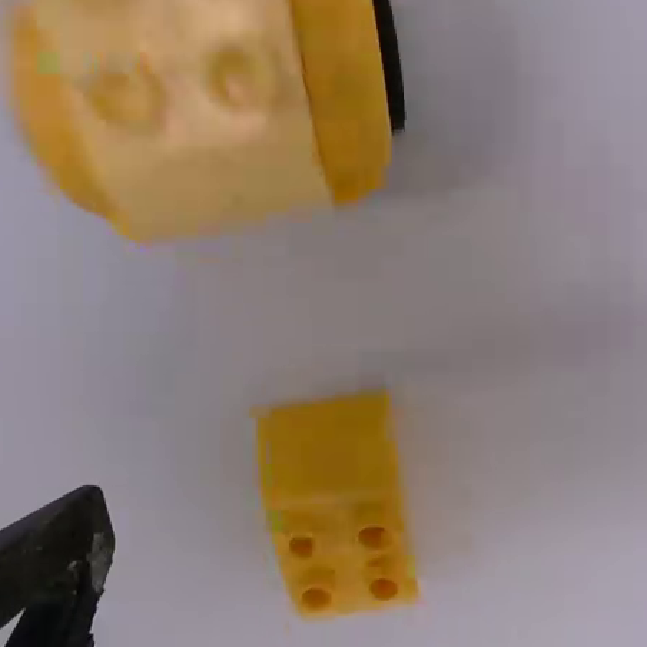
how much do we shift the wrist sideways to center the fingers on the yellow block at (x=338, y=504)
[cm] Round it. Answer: Around 1cm to the left.
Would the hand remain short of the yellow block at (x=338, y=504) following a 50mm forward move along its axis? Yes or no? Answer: no
